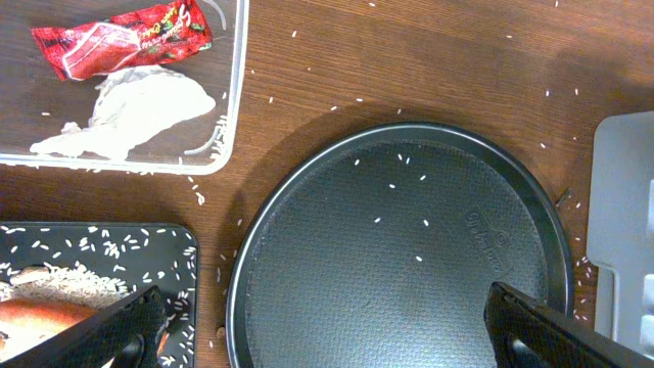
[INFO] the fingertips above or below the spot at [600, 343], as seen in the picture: above
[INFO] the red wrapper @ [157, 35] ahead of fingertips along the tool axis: 24 centimetres
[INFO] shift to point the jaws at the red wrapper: left 15 centimetres and up 6 centimetres
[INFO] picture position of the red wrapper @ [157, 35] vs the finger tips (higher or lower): higher
